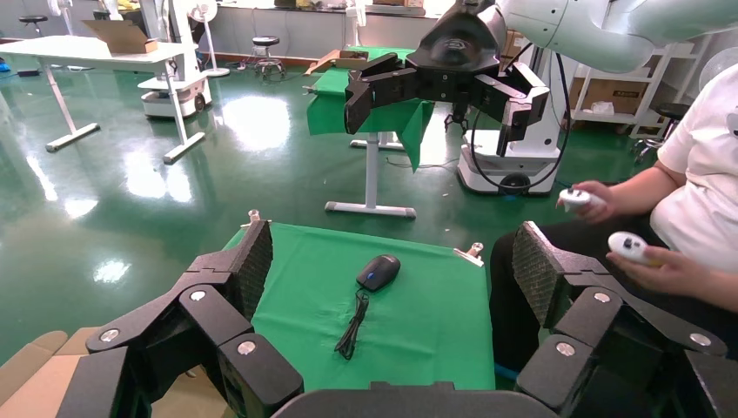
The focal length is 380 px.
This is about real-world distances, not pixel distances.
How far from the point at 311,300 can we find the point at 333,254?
0.141 meters

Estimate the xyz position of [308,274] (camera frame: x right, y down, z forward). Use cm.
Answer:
(-12.5, 12.5, 77.1)

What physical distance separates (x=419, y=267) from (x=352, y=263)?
0.140 metres

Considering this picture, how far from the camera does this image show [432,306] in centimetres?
71.2

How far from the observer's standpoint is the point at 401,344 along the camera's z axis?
0.640 metres

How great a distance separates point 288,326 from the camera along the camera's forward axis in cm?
66.2

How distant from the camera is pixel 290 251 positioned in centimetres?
83.2

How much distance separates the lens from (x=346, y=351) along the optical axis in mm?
614

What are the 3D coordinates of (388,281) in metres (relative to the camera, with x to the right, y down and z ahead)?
(0.037, 0.135, 0.749)

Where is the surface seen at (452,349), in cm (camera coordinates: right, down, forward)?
(13.9, 22.9, 63.5)

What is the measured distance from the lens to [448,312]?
703 millimetres

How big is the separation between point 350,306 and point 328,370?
5.37 inches

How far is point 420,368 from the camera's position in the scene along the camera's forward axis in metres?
0.600

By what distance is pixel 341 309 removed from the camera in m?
0.699

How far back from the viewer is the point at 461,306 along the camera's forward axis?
2.356ft

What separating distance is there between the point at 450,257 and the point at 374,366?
0.325m
